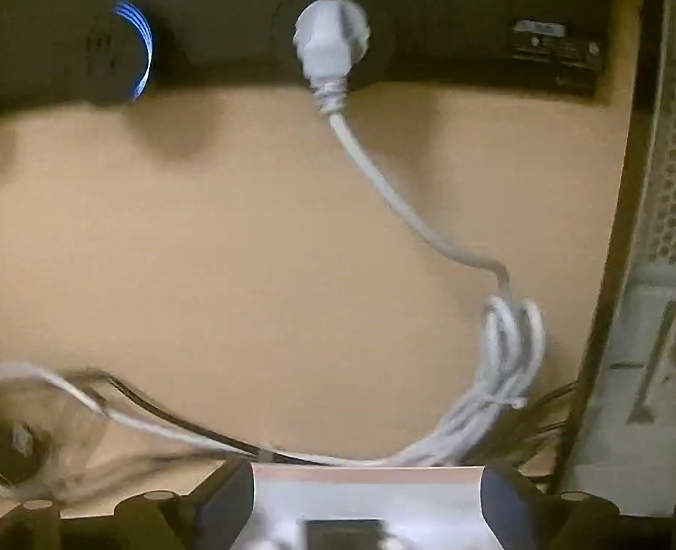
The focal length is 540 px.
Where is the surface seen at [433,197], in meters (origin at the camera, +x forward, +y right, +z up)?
(0.329, 0.056, 0.047)

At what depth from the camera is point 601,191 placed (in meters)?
0.314

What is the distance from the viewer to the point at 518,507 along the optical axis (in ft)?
0.320

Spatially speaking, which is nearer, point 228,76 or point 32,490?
point 228,76

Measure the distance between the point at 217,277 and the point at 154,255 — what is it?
0.046 meters

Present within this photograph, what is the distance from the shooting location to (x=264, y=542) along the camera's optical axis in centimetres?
34.9

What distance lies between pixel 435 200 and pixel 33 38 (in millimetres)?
271

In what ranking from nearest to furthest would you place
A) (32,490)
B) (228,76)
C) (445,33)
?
(445,33) → (228,76) → (32,490)

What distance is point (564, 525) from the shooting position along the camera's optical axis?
8.0cm

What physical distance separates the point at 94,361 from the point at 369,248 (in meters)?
0.228

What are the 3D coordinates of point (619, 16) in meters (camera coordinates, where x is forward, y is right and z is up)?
(0.266, 0.157, 0.150)

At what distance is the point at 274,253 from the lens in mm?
353

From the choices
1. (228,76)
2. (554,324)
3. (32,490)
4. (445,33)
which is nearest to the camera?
(445,33)

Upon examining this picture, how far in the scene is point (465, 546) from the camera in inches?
12.61

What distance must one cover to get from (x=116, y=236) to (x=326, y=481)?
215 mm

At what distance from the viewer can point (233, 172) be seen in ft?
1.094

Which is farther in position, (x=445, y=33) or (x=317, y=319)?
(x=317, y=319)

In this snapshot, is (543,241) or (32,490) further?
(32,490)

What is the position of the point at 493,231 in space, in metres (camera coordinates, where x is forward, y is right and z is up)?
(0.333, 0.094, 0.028)

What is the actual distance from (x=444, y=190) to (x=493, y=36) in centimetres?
9.7

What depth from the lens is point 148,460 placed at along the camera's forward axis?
0.426 meters

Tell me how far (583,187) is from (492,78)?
8.6 centimetres

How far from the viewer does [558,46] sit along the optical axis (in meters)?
0.269
